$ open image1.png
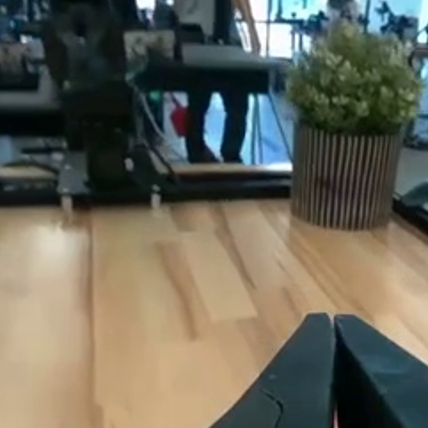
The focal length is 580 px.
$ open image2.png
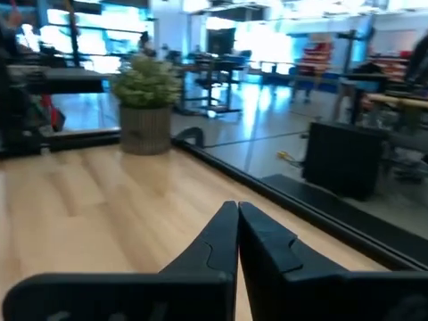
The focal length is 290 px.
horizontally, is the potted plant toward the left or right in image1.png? right
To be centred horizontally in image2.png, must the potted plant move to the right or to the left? right
